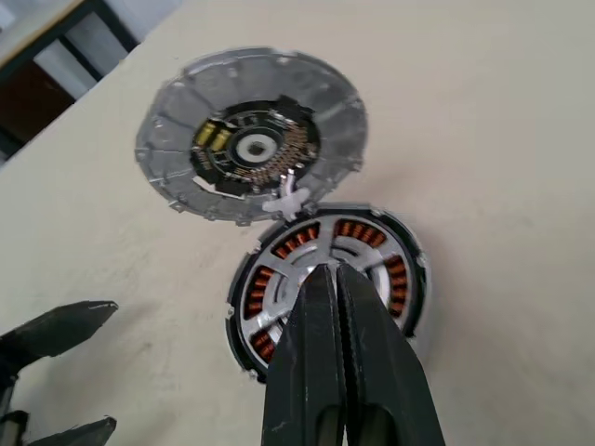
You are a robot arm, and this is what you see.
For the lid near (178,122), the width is 8.7 centimetres.
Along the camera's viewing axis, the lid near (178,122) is 12.8 centimetres out.
